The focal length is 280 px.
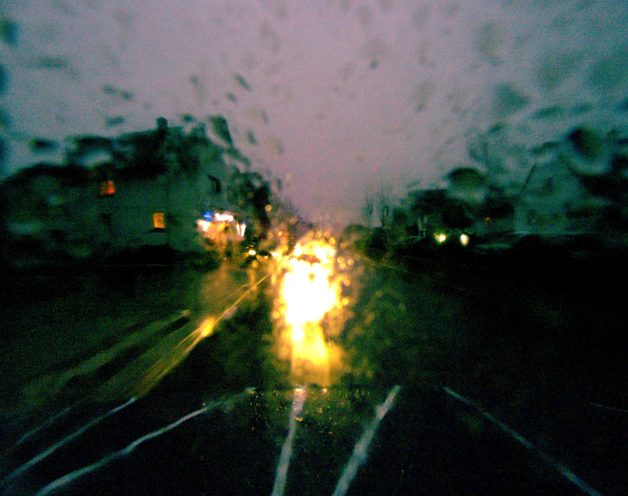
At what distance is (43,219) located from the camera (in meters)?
19.7

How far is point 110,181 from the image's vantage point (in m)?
18.5

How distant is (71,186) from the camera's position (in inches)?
746

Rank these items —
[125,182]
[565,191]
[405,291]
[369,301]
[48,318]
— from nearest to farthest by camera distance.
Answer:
[48,318] → [369,301] → [405,291] → [125,182] → [565,191]

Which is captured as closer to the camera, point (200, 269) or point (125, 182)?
point (200, 269)

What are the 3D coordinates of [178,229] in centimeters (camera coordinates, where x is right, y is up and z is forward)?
(-853, 114, 1737)

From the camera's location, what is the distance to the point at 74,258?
1918cm

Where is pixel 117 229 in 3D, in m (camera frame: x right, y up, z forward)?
(-13.34, 1.26, 18.49)

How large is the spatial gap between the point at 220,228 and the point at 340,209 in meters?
37.0

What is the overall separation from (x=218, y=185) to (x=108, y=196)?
7257 mm

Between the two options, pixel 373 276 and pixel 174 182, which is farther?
pixel 174 182

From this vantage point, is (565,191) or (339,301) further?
(565,191)

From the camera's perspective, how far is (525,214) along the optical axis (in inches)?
1064

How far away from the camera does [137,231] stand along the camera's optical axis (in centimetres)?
1888

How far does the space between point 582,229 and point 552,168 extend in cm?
584

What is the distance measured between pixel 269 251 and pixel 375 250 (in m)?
9.76

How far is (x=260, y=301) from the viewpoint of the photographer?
805 centimetres

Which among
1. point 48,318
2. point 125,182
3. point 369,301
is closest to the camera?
point 48,318

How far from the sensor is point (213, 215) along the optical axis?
17.1 m

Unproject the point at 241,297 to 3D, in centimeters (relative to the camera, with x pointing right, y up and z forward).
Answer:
(-226, -154, 868)

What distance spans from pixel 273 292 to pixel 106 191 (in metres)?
16.6

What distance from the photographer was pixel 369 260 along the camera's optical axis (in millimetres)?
22992

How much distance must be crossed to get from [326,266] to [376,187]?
1018 cm
